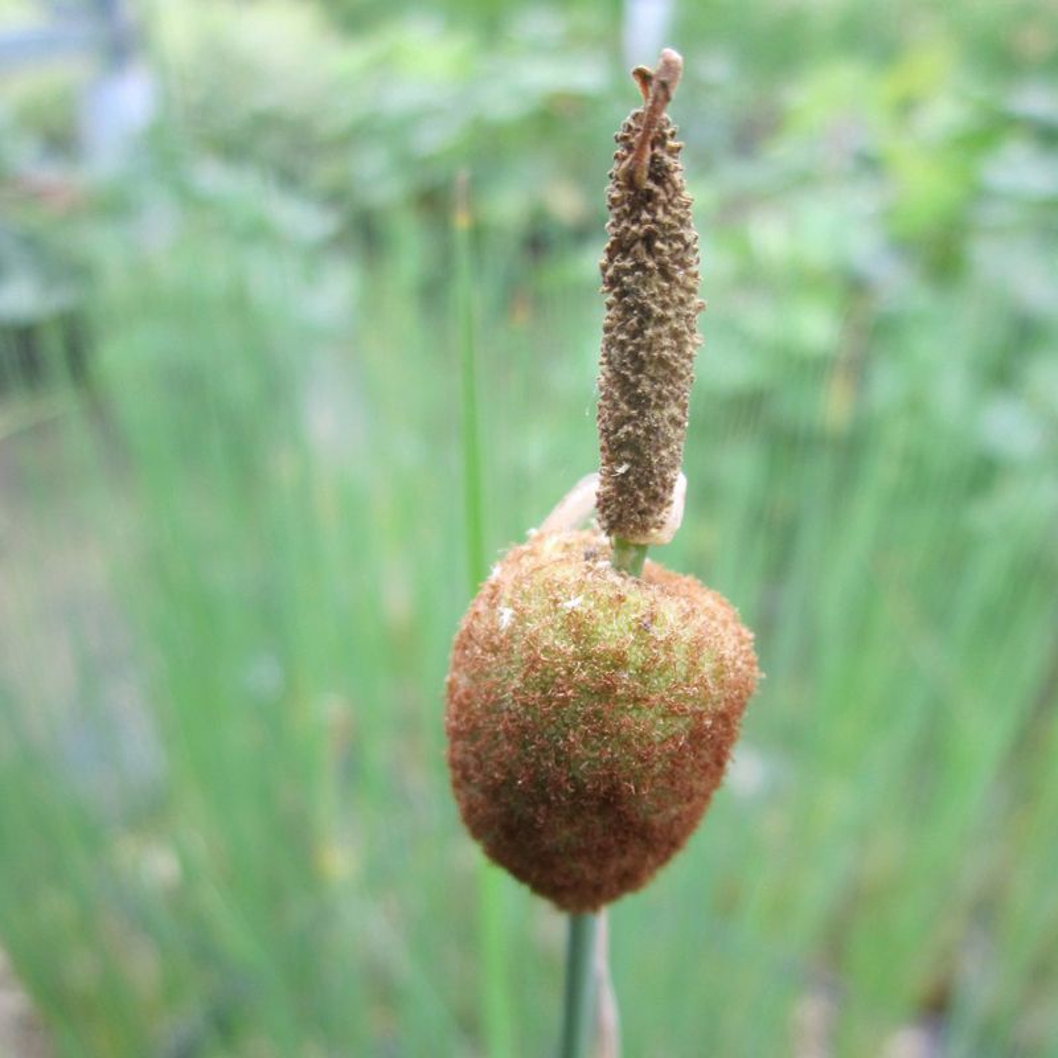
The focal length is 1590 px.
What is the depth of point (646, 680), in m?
0.114
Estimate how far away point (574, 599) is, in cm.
11.6
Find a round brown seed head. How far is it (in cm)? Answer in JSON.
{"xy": [591, 714], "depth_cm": 11.4}
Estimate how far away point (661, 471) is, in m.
0.114
